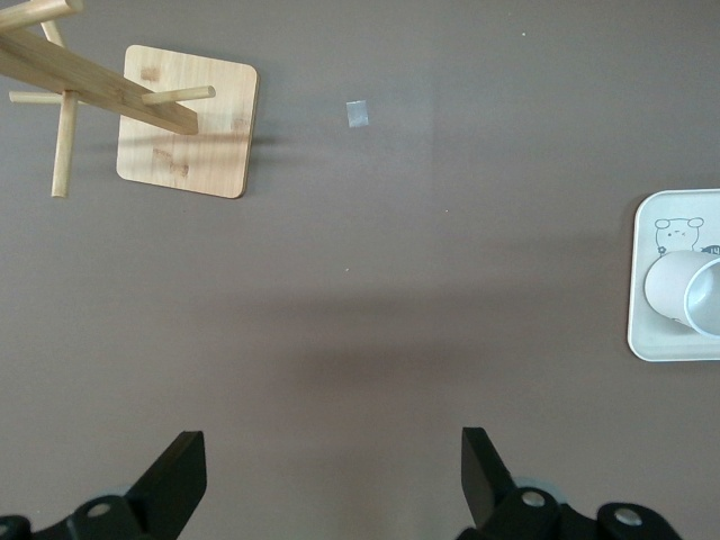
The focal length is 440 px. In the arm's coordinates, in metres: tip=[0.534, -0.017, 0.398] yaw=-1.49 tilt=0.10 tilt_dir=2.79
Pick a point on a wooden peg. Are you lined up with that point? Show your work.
Wooden peg: at (200, 92)
Where the gripper would land: (369, 266)
Offset right in the image ≈ -0.140 m
Offset up in the image ≈ 0.183 m
Image right, in the arm's axes = (cos(yaw), sin(yaw)) = (cos(-1.49), sin(-1.49)) = (0.081, -0.997)
Image up, in the arm's axes = (-sin(yaw), cos(yaw)) = (0.997, 0.081)
Move = offset right * image right + offset up * image up = -0.140 * (0.081, -0.997) + 0.183 * (0.997, 0.081) = (0.171, 0.154) m
New position = tip + move = (0.534, -0.017) + (0.171, 0.154) = (0.705, 0.137) m
Length of the move = sqrt(0.171^2 + 0.154^2) = 0.230 m
Lined up (within 0.02 m)? 0.230 >= 0.02, so no
